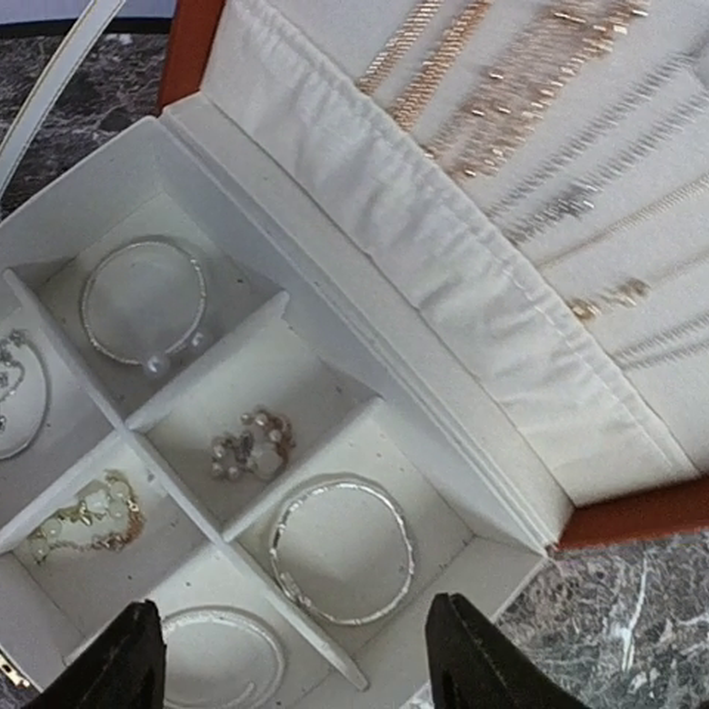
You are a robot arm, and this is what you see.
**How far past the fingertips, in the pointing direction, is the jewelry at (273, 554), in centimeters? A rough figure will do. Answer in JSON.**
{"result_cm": 9}

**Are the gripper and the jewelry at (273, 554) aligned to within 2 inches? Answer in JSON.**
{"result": false}

